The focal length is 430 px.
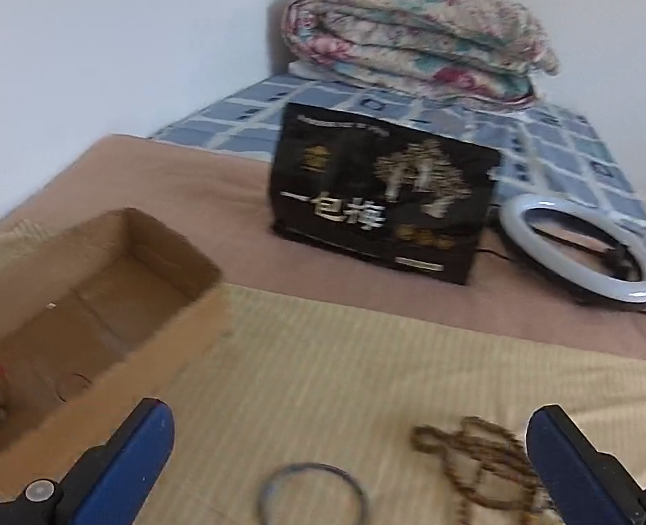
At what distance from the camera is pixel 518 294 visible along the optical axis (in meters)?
0.436

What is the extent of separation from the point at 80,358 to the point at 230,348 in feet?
0.446

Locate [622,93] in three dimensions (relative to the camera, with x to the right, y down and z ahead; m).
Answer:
(1.103, -0.650, 1.216)

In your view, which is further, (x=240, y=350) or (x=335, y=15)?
(x=335, y=15)

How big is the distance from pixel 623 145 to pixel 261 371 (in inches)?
65.40

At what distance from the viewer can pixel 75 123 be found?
1.935ft

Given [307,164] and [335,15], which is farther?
[335,15]

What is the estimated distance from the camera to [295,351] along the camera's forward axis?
0.355 m

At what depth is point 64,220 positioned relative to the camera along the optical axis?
0.483 meters

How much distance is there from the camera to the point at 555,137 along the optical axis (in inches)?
39.50

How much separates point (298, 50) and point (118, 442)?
1.190m

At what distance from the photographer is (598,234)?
545mm

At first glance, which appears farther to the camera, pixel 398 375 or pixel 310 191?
pixel 310 191

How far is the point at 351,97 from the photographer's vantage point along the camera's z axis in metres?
1.024

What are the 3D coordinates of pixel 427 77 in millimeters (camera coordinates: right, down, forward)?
(272, -497, 1042)

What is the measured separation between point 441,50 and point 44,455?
114.4cm

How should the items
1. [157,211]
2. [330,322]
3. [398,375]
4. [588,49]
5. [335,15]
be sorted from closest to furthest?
[398,375]
[330,322]
[157,211]
[335,15]
[588,49]

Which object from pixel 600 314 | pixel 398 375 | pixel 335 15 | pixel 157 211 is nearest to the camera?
pixel 398 375

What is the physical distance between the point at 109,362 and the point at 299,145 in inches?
11.21

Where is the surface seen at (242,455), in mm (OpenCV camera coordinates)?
(-58, 134, 274)

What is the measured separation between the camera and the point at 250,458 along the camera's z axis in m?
0.273

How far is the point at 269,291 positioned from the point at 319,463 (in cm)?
18.1

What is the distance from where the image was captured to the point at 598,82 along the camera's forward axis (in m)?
1.236
